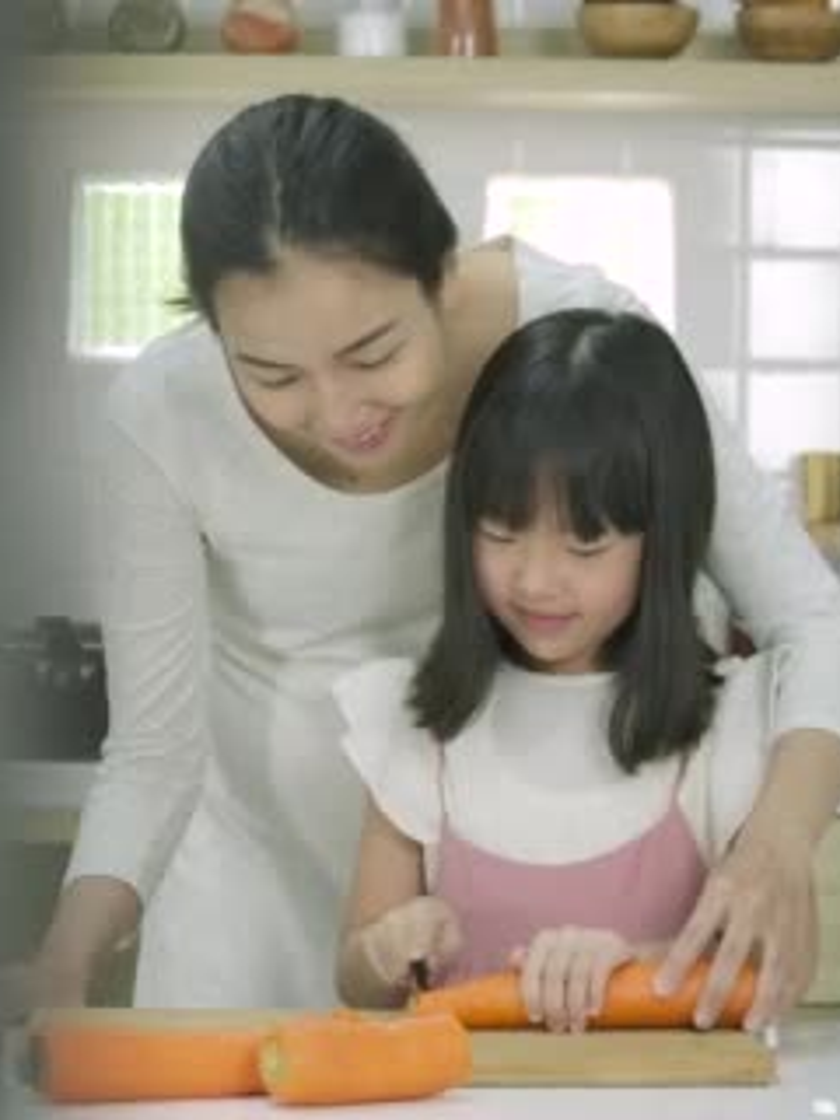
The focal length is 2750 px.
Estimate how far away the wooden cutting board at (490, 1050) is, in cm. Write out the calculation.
Opposite edges: (39, 1041), (775, 1064)
Physical size ≈ 39.3 cm
Size in pixels = √((775 − 39)² + (1064 − 1041)²) = 736 px
Distance from the camera = focal length × physical size ÷ size in pixels = 2750 × 39.3 ÷ 736 = 146.8 cm
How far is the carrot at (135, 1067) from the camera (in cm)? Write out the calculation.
Opposite edges: (33, 1061), (258, 1061)
Physical size ≈ 11.6 cm
Size in pixels = 258 − 33 = 225 px
Distance from the camera = focal length × physical size ÷ size in pixels = 2750 × 11.6 ÷ 225 = 141.8 cm
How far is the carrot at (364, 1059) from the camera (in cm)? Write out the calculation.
Opposite edges: (258, 1064), (472, 1053)
Physical size ≈ 10.9 cm
Size in pixels = √((472 − 258)² + (1064 − 1053)²) = 214 px
Distance from the camera = focal length × physical size ÷ size in pixels = 2750 × 10.9 ÷ 214 = 140.1 cm
